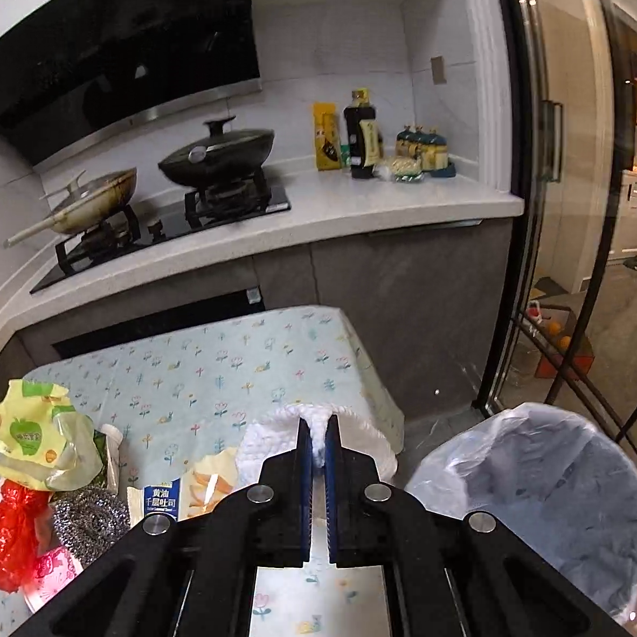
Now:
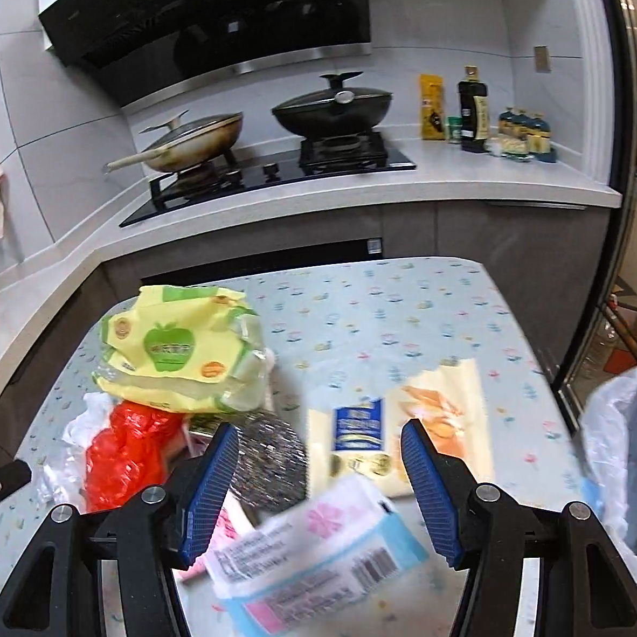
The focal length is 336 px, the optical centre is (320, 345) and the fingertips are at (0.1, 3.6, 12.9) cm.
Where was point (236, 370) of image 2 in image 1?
[61, 458]
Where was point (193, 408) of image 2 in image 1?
[38, 487]
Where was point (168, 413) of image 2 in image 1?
[30, 490]
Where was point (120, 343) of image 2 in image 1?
out of view
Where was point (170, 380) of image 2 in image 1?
[29, 463]
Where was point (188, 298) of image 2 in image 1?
[34, 395]
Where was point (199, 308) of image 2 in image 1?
[36, 406]
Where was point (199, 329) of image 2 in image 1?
[42, 421]
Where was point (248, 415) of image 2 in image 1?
[78, 493]
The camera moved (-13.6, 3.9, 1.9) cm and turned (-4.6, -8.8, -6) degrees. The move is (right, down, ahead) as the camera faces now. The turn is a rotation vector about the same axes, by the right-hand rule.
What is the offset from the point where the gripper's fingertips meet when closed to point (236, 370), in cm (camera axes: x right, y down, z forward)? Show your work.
In image 1: (61, 458)
Lens distortion: too large to triangulate
Depth ≈ 22.6 cm
Right of the camera = (x - centre x) * depth / focal length = (236 - 320) * 22.6 / 336 = -5.7 cm
Down from the camera = (y - centre y) * depth / focal length = (370 - 345) * 22.6 / 336 = 1.7 cm
From the fingertips = (right, down, depth) - fingertips = (-5.7, 1.7, 22.6) - (0.1, 3.6, 12.9) = (-5.8, -1.9, 9.7) cm
Between the fingers? no
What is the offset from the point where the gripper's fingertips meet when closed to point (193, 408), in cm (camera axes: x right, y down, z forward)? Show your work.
In image 1: (38, 487)
Lens distortion: too large to triangulate
Depth ≈ 21.9 cm
Right of the camera ≈ -8.8 cm
Down from the camera ≈ 4.4 cm
From the fingertips = (right, down, depth) - fingertips = (-8.8, 4.4, 21.9) - (0.1, 3.6, 12.9) = (-8.9, 0.8, 9.0) cm
Between the fingers? no
